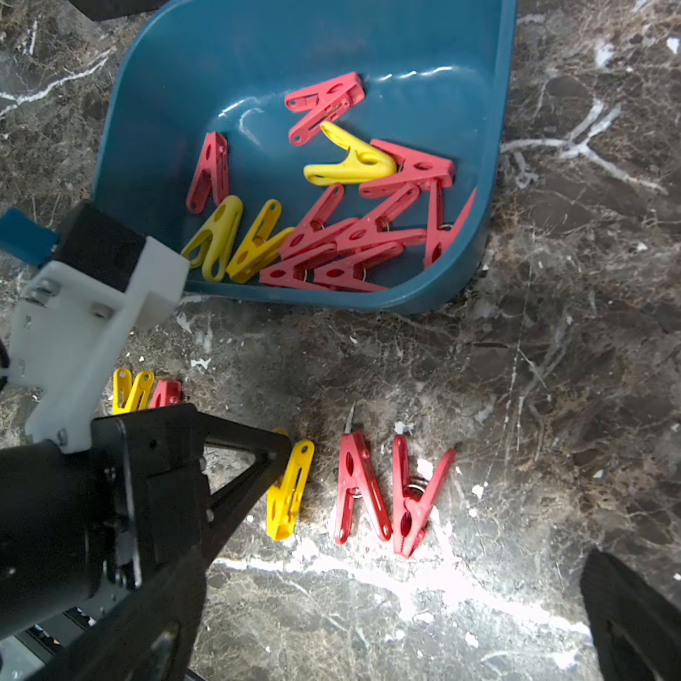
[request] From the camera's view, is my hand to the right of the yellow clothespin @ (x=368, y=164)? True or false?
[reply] True
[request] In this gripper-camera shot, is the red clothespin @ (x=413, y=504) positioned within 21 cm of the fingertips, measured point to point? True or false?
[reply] True
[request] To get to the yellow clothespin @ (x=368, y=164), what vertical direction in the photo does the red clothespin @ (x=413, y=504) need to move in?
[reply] Up
